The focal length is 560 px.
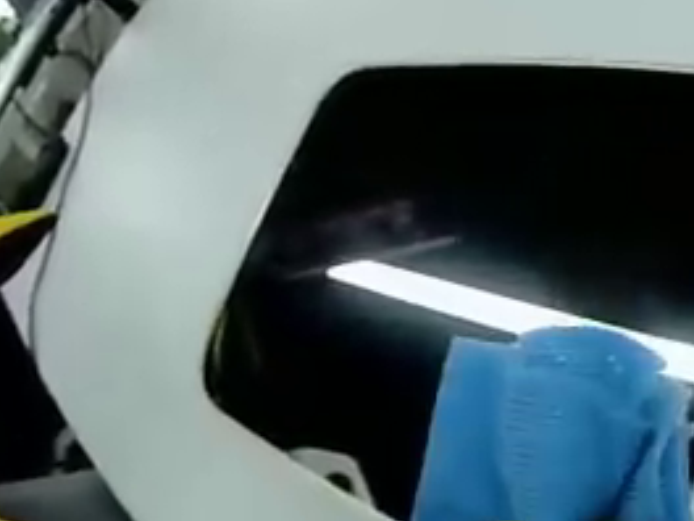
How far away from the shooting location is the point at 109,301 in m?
0.340

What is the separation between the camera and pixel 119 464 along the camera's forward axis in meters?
0.270

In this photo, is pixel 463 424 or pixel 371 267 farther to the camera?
pixel 371 267

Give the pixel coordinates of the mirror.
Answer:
(553, 203)

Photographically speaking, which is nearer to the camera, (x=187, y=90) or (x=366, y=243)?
(x=366, y=243)

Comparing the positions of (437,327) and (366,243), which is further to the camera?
(366,243)

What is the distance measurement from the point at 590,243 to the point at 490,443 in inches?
2.59

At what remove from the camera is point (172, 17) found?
53.2 centimetres

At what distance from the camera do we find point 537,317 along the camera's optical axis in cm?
14.5

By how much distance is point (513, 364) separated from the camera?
0.111 metres

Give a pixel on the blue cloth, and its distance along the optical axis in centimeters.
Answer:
(553,427), 9.8 centimeters

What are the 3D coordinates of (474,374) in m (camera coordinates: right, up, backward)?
(0.030, -0.027, -0.127)

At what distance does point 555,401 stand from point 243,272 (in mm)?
167

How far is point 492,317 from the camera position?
0.154m

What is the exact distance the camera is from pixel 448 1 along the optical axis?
0.790 feet

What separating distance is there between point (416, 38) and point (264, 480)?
0.199 m

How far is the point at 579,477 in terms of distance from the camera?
0.093 metres

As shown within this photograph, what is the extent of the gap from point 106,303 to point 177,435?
0.450 feet

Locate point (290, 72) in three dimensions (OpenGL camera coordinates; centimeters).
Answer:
(-3.7, 10.4, -30.0)
